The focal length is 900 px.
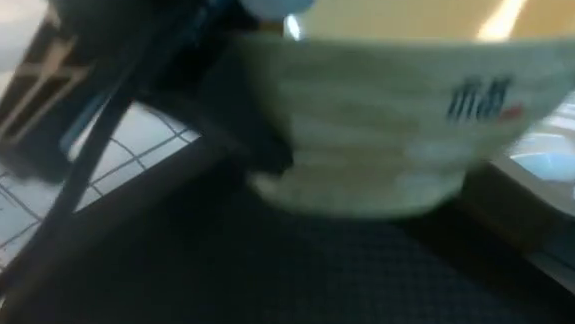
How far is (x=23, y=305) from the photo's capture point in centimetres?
53.6

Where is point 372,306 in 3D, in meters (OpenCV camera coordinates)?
(0.055, 0.093, 0.586)

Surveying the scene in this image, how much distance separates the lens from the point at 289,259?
1.979ft

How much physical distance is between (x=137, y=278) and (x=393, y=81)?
345 millimetres

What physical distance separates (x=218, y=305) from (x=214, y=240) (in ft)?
0.169

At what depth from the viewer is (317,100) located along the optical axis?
0.926 ft

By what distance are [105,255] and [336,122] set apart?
1.044 feet

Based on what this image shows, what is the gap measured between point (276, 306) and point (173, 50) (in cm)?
35.0

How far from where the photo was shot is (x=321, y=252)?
610mm

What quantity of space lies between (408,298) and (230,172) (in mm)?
149

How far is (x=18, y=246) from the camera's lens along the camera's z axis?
58.7 centimetres

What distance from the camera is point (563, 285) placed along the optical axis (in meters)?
0.608

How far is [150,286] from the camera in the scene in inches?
22.66

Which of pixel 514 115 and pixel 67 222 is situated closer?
pixel 514 115

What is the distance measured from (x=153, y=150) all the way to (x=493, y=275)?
25.4 cm

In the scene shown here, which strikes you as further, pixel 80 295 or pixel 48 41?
pixel 80 295

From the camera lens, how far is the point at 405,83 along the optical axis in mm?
273

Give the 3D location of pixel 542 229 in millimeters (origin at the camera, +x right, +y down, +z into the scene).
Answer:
(168, 45, 592)

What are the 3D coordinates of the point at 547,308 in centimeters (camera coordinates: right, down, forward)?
(17.3, 9.8, 60.0)

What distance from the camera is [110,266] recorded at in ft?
1.889

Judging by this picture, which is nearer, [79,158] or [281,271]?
[79,158]
